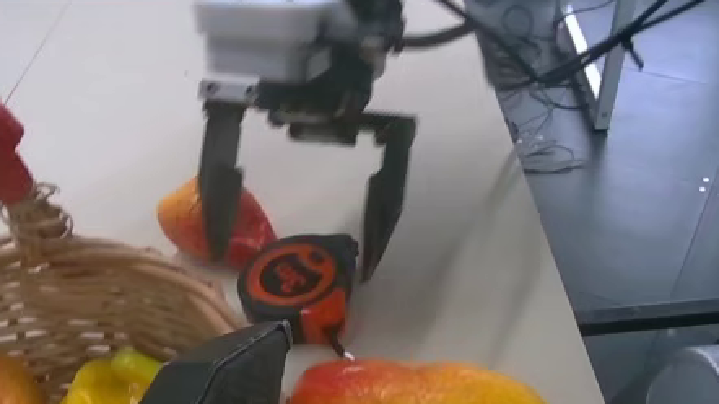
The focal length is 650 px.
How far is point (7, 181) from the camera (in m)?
0.206
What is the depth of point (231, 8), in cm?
25.5
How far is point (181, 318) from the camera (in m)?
0.277
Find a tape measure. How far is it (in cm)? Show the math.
Pixel: (296, 282)
Opposite edges: (240, 280), (349, 295)
Size in the image = √((349 − 240)² + (295 − 280)²) = 110 px
Physical size ≈ 5.8 cm
Depth = focal length × physical size ÷ size in the image = 650 × 5.8 ÷ 110 = 34.3 cm
